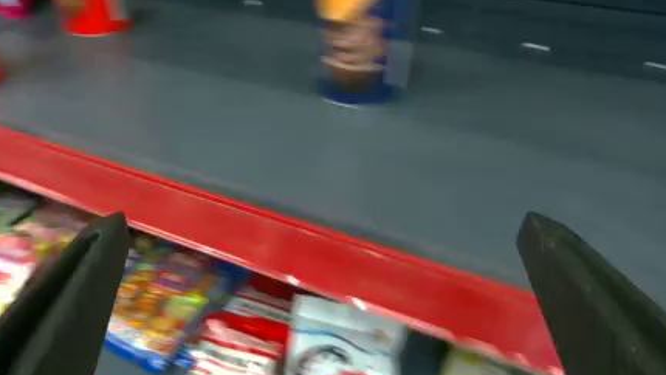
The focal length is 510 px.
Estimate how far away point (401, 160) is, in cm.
35.6
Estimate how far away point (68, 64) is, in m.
0.478
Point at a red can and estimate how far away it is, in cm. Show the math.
Position in the image: (92, 8)
Edges: (54, 2), (124, 2)
Size in the image = 124 - 54 = 70 px
True size ≈ 6.8 cm
Distance = focal length * true size / size in the image = 510 * 6.8 / 70 = 49.5 cm
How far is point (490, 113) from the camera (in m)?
0.409
